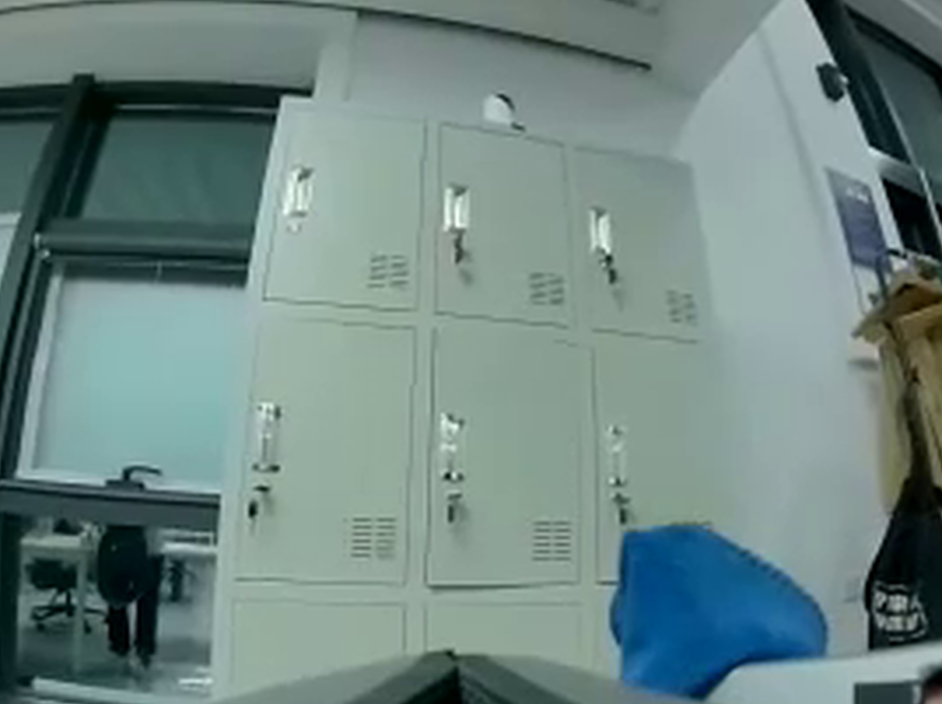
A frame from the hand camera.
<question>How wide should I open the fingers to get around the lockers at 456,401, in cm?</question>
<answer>26.8</answer>
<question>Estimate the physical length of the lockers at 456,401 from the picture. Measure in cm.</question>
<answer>44.2</answer>
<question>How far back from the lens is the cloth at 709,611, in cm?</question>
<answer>13.5</answer>
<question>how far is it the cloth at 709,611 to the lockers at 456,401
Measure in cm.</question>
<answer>74.8</answer>
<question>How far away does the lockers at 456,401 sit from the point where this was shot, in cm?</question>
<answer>87.9</answer>
